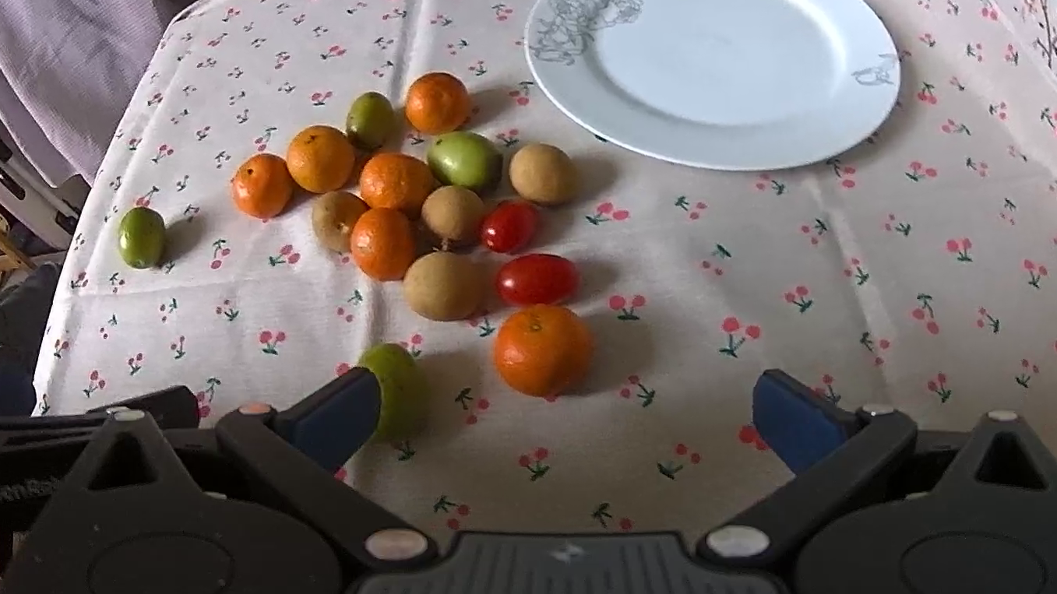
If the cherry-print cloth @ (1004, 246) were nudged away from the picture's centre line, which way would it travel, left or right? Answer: Right
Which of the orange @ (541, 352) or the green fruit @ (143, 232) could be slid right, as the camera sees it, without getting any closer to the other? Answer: The orange
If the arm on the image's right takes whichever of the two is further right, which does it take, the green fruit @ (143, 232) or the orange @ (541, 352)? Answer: The orange
